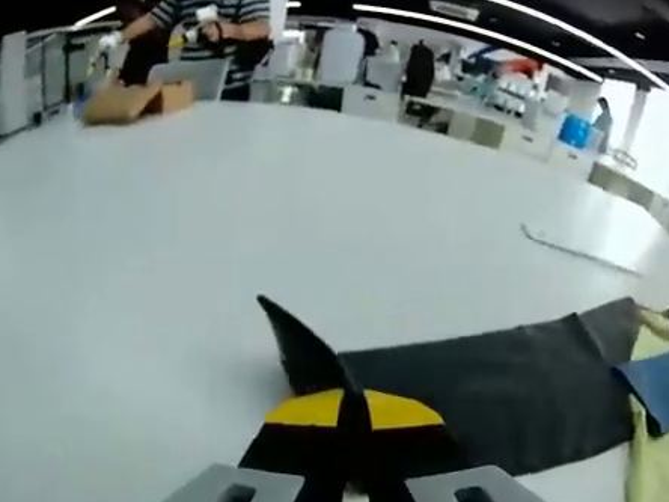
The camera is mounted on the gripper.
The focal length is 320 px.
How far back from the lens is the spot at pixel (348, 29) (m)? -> Approximately 1.875 meters.
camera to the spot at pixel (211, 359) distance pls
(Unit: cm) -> Approximately 20.9 centimeters.
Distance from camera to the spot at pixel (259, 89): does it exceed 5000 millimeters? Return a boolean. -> False
